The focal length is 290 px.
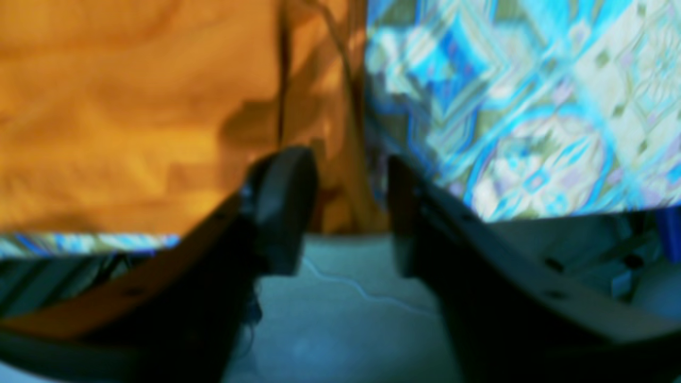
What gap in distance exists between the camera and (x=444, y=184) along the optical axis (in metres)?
0.165

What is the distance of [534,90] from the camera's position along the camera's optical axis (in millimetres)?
146

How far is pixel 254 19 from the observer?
117mm

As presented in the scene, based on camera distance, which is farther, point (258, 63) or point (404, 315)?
point (404, 315)

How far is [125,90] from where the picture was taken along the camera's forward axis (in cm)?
12.4

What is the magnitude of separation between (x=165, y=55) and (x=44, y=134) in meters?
0.067

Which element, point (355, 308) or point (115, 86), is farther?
point (355, 308)

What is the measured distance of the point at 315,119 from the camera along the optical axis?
0.440 ft

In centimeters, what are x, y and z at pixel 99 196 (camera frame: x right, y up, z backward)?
(-11.9, -0.2, -14.3)

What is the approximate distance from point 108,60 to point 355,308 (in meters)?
1.204

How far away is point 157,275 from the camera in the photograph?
61 mm

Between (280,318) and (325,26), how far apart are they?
1.217 meters

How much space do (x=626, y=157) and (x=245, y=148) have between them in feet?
0.707

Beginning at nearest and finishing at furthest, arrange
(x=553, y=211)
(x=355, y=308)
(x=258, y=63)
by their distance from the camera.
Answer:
(x=258, y=63), (x=553, y=211), (x=355, y=308)

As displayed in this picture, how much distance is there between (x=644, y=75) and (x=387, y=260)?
1004 mm

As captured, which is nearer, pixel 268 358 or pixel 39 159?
pixel 39 159

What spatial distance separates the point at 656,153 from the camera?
170 millimetres

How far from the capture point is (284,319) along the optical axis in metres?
1.176

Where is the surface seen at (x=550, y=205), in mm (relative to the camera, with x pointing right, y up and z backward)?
(130, -8, -179)

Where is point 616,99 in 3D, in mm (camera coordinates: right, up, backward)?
(147, 49, -153)

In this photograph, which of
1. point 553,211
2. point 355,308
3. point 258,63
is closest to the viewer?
point 258,63

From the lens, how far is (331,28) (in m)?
0.121

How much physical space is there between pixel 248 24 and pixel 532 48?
0.425ft
